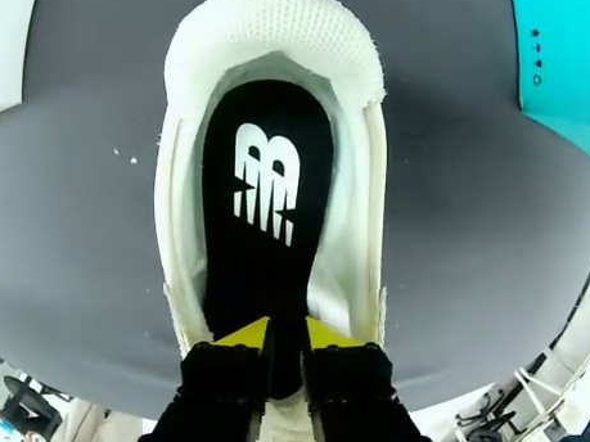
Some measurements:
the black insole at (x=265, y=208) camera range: 4.9 in
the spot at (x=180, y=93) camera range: 2.6 in
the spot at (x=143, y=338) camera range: 7.9 in
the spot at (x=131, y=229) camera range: 6.5 in
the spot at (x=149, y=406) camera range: 9.8 in
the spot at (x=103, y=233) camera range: 6.4 in
